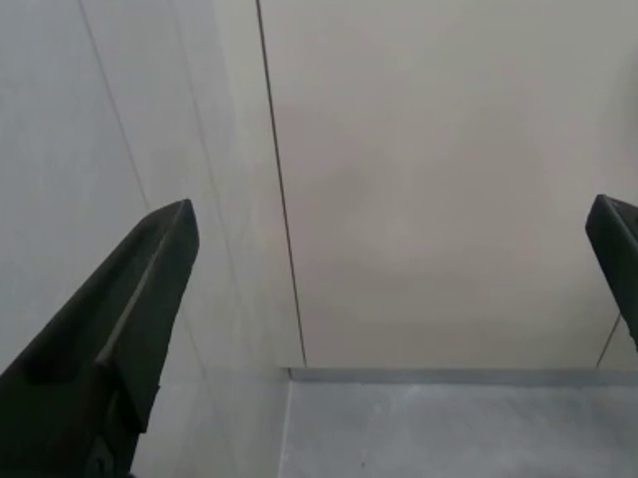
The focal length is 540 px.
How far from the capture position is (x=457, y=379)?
0.784 metres

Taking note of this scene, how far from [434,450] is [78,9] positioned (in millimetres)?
684

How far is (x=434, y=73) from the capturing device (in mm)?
449

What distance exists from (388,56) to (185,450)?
33.4 centimetres

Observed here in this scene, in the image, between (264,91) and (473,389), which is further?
(473,389)

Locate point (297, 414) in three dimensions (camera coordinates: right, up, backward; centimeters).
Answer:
(-2.9, -24.7, -76.1)

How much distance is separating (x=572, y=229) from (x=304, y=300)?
0.313 m

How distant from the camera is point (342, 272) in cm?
61.6

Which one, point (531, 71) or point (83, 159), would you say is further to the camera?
point (531, 71)

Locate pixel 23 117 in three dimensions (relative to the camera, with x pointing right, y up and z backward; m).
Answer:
(-0.099, 0.041, -0.187)

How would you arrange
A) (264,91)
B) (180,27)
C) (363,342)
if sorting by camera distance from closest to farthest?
1. (180,27)
2. (264,91)
3. (363,342)

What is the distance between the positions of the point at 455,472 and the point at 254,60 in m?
0.576

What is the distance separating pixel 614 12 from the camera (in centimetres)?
40.1

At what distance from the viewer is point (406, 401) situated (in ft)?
2.534

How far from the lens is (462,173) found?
51.5 centimetres

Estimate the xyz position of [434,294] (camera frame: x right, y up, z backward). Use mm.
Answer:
(136, -65, -628)

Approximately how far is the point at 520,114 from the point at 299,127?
0.199 meters

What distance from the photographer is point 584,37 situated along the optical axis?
16.41 inches

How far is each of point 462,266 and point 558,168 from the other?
0.152 m

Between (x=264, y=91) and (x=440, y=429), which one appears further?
(x=440, y=429)

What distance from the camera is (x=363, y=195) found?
0.542 metres

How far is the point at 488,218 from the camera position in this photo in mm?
549

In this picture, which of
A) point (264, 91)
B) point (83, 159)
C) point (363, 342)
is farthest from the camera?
point (363, 342)
